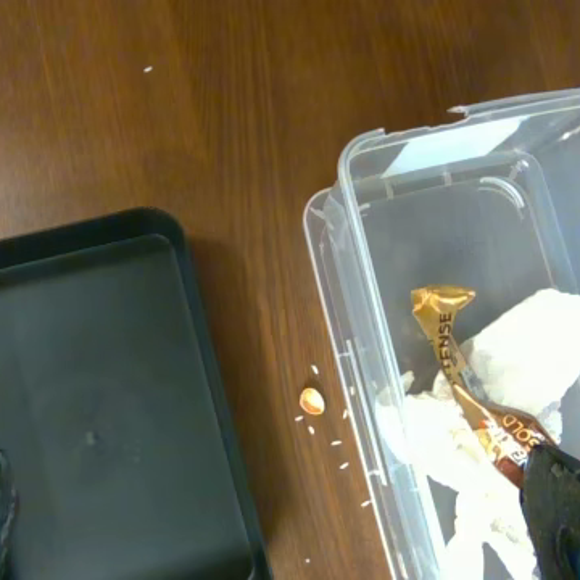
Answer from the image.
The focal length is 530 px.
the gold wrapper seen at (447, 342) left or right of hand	right
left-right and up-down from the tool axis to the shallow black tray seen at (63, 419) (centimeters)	left by 14.1, then down by 15.8
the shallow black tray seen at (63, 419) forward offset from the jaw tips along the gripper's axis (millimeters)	204
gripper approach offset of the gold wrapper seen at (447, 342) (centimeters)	24.1
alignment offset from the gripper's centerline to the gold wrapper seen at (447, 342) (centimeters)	right by 12.0, then down by 11.9
